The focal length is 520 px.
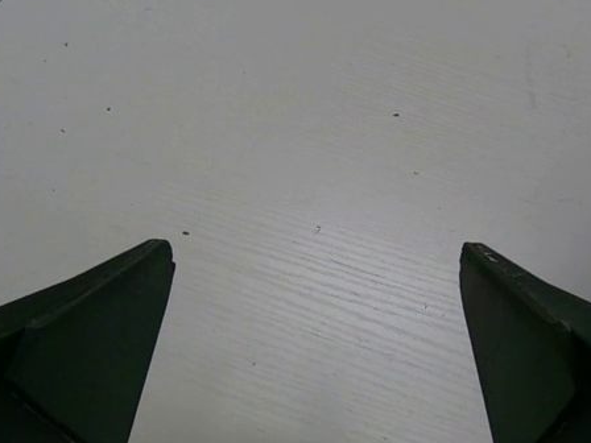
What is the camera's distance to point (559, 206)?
12.71 inches

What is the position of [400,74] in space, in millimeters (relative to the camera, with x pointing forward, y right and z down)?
(356, 74, -104)

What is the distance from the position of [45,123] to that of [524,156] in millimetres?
307

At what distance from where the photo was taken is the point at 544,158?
336 mm

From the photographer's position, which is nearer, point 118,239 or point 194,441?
point 194,441

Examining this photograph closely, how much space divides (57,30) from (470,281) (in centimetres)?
33.2

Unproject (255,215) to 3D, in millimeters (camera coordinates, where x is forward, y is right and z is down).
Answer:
(308, -23, -4)

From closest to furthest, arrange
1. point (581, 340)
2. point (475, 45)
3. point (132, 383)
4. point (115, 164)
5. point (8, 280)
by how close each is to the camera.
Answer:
point (581, 340), point (132, 383), point (8, 280), point (115, 164), point (475, 45)

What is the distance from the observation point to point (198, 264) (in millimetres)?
295

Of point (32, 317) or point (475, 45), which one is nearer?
point (32, 317)

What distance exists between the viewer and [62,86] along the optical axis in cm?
33.5

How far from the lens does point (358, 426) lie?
26.7 centimetres

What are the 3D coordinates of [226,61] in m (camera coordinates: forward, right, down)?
(0.350, -0.047, -0.109)

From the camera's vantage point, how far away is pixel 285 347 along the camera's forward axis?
0.920 feet

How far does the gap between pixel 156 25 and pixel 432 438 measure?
1.025 ft

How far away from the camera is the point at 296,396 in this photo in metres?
0.271

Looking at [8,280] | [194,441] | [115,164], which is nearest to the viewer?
[194,441]

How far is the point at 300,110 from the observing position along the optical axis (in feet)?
1.112

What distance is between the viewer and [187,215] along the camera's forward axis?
306 mm

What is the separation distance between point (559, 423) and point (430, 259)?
0.224m

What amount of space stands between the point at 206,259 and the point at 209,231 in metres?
0.017

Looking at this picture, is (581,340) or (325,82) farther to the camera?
(325,82)

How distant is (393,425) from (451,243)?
0.109 m
